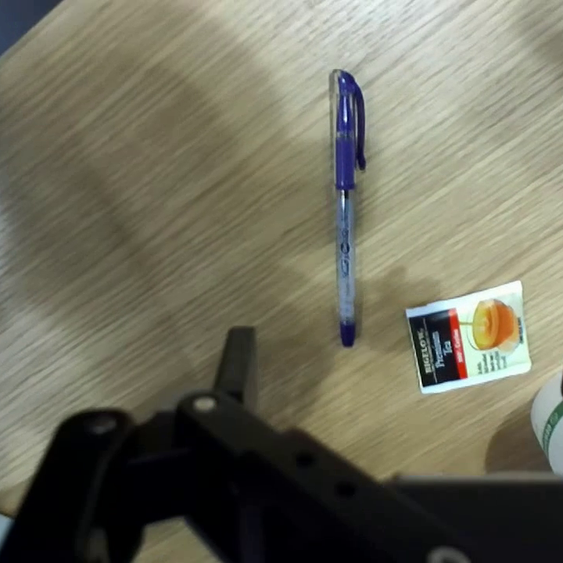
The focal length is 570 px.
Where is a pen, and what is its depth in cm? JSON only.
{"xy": [346, 95], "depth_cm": 26.5}
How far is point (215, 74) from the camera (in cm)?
26.4
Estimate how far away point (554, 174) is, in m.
0.292
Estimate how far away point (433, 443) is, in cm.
35.0
